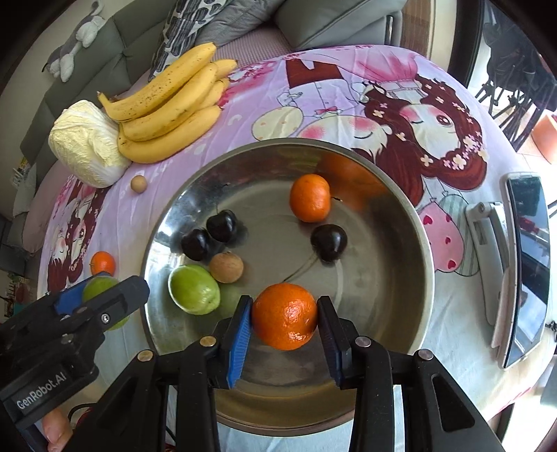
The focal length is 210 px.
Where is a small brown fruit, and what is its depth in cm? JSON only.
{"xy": [225, 266], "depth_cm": 15.9}
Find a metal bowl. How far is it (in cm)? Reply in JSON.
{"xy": [379, 286], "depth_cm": 14.4}
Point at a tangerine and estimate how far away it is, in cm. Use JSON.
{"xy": [285, 309], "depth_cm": 10.2}
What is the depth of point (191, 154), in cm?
23.5
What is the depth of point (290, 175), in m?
0.185
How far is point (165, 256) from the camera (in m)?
0.180
